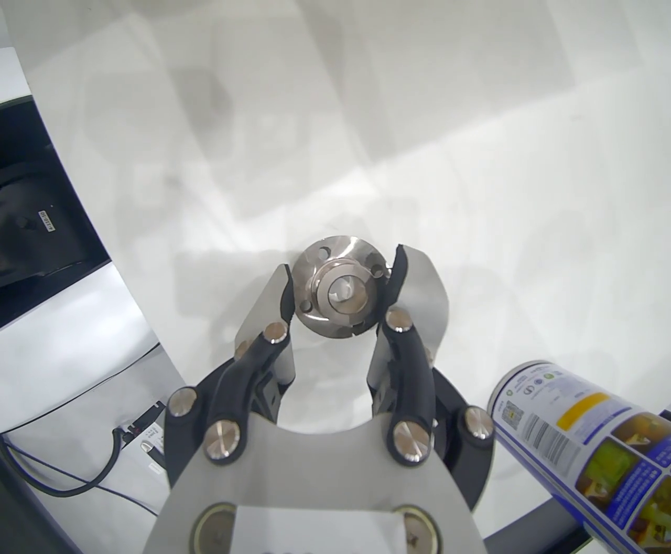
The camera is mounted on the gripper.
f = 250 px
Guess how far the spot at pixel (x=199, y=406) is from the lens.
About 0.067 m.

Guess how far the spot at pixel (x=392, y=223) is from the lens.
0.141 m.

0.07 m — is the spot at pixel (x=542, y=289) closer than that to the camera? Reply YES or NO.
NO

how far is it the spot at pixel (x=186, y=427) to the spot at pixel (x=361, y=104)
I'd say 0.158 m.

